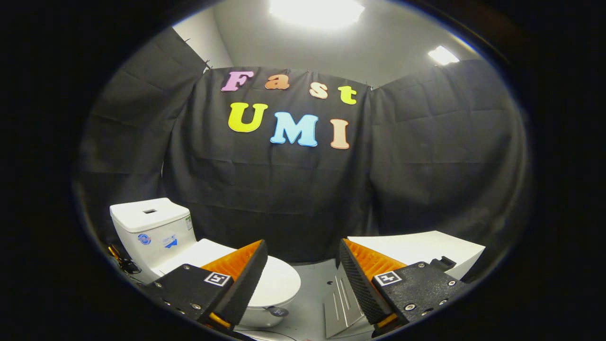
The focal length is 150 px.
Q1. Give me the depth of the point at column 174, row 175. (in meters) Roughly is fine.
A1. 0.86 meters

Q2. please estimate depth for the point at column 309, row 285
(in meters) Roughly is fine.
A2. 0.78 meters

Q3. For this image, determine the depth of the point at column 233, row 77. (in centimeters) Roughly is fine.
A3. 110 centimeters

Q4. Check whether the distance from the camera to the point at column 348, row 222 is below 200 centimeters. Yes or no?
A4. yes

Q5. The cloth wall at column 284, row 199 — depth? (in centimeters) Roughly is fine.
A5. 110 centimeters

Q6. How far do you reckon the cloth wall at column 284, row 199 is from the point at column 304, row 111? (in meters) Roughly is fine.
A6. 0.85 meters

